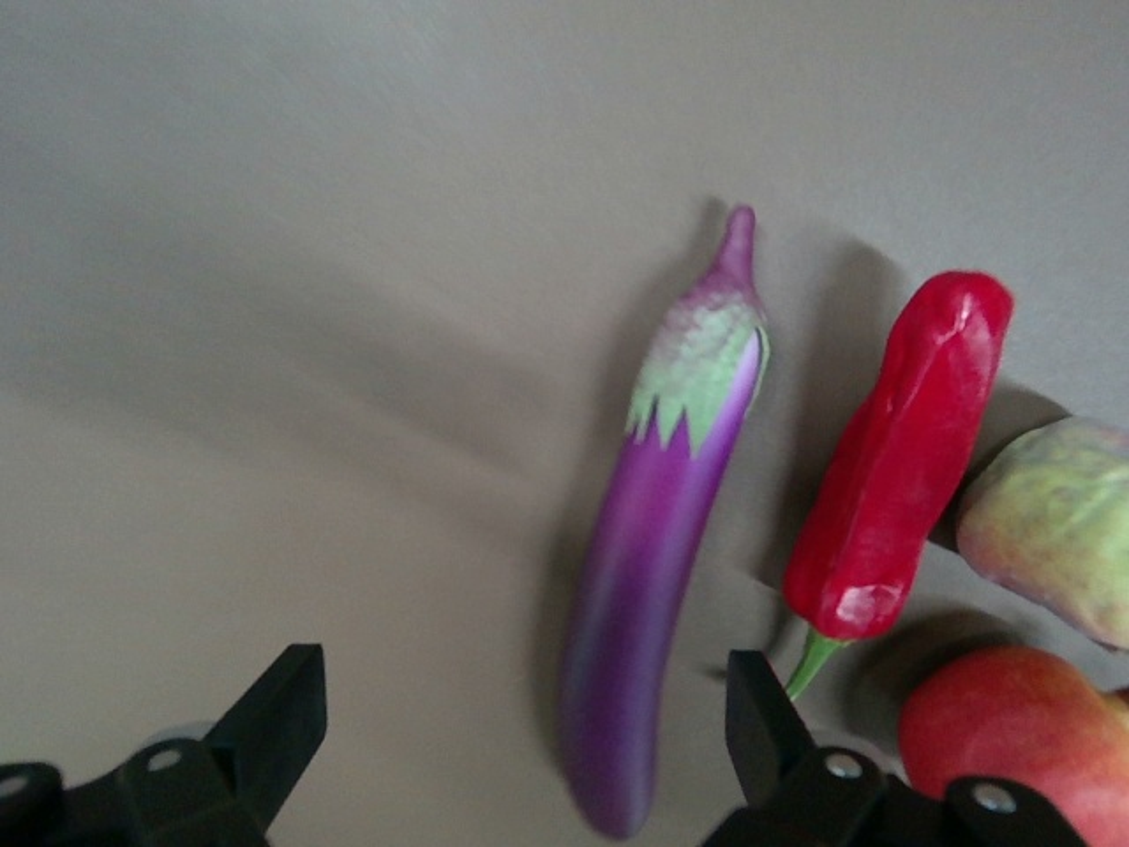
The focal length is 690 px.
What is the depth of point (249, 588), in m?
0.28
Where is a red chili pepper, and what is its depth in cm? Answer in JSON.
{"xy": [904, 450], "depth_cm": 21.7}
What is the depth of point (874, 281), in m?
0.23
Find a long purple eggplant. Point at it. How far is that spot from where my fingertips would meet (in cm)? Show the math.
Where the fingertips would meet: at (527, 689), depth ≈ 16.4 cm
Long purple eggplant: at (699, 378), depth ≈ 21.1 cm
Forward = object depth - fingertip depth = 21.1 - 16.4 = 4.7 cm
Right of the fingertips ≈ 5.0 cm
Down from the fingertips ≈ -7.8 cm
Straight-line distance = √(forward² + right² + down²) = √(4.7² + 5.0² + (-7.8)²) = 10.4 cm
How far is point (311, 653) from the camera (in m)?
0.15
